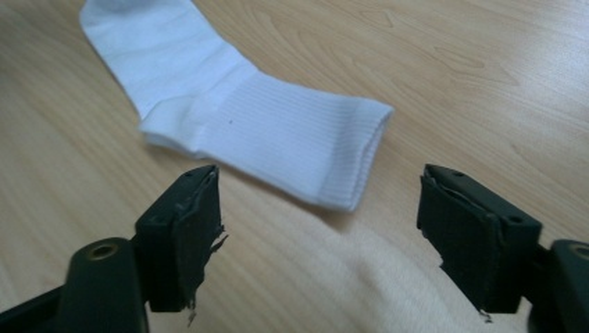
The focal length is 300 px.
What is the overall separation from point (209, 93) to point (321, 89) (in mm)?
77

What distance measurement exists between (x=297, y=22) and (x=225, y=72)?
8.6 cm

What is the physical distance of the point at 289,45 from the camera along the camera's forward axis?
0.24 metres

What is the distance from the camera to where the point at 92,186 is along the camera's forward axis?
189 millimetres

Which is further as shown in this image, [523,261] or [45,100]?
[45,100]

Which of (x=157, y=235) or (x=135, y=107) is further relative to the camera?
(x=135, y=107)

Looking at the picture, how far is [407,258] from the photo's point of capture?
6.16 inches

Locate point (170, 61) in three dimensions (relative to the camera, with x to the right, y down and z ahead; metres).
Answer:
(-0.093, -0.078, 0.225)

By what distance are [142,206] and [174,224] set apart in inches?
5.17

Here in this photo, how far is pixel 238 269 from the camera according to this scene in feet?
0.52

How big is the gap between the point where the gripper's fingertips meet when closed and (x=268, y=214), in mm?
68

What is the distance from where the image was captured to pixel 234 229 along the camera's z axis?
17.0cm

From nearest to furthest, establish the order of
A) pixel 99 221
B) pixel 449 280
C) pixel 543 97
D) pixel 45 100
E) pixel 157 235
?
pixel 157 235 < pixel 449 280 < pixel 99 221 < pixel 543 97 < pixel 45 100

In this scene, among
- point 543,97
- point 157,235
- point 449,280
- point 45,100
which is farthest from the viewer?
point 45,100

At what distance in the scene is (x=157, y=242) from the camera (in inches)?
2.59

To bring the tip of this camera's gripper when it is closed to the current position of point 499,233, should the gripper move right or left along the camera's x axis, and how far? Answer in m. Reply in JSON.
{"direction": "right", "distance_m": 0.037}

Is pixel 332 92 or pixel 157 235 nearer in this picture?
pixel 157 235

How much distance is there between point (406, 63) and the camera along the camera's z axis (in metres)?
0.22

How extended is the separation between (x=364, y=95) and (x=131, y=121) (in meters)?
0.16

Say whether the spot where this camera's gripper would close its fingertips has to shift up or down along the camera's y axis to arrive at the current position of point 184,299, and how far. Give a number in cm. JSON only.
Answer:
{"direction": "down", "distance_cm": 2.5}

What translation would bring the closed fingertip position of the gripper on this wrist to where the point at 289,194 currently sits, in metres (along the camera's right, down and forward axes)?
(-0.011, 0.010, 0.065)

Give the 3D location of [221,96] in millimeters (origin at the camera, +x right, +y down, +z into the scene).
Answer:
(-47, -46, 197)

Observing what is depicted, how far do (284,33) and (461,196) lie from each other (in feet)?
0.68

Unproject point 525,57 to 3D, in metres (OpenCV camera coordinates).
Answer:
(0.167, -0.078, 0.216)

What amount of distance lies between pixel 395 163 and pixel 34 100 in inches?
10.52

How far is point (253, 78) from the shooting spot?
8.02 inches

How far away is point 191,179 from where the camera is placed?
0.291 ft
